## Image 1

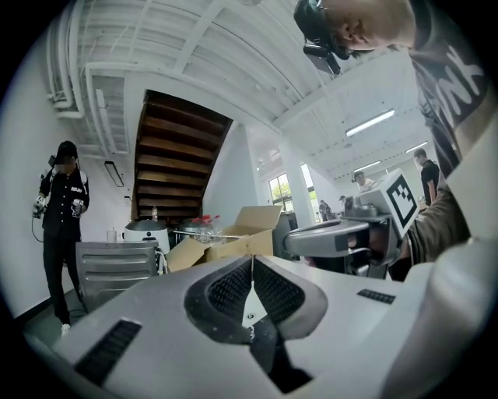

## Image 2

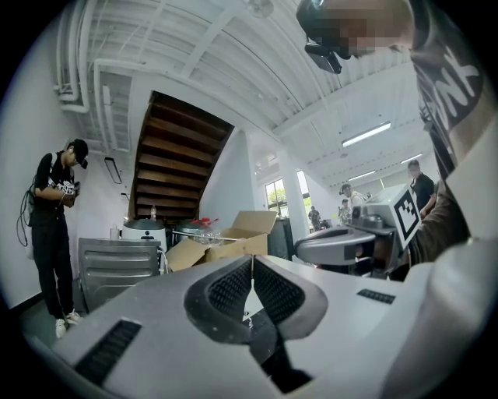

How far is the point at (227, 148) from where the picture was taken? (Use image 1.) Close to 6.5 ft.
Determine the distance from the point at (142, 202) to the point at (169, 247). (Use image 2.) Somewhere around 3.5 ft.
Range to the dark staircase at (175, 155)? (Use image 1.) Close to 5.6 ft.
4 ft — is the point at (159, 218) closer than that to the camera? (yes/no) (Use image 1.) no
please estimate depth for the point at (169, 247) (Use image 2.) Roughly 5.3 ft.
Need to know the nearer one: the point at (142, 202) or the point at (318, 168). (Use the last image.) The nearer one is the point at (142, 202).
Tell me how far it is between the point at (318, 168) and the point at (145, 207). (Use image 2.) The distance is about 16.7 ft.
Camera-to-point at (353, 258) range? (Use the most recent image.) Depth: 0.4 ft.
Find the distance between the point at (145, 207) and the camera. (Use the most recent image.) The point at (145, 207) sits about 6.4 ft away.
